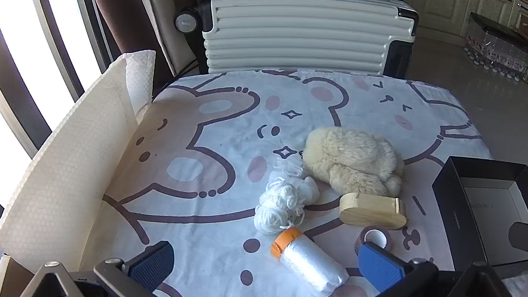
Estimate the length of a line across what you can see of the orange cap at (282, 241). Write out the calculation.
Physical span ≈ 4.2 cm
Edge pixels: (271, 254), (296, 228)
Apparent span = √((296 - 271)² + (254 - 228)²) = 36 px
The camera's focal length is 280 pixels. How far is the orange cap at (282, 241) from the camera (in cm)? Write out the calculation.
Depth = focal length · physical span / apparent span = 280 · 4.2 / 36 = 32.7 cm
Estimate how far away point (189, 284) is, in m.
0.323
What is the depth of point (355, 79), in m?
0.578
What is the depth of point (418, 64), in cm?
101.9
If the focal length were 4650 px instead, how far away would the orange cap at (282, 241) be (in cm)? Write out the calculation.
Depth = focal length · physical span / apparent span = 4650 · 4.2 / 36 = 542.5 cm
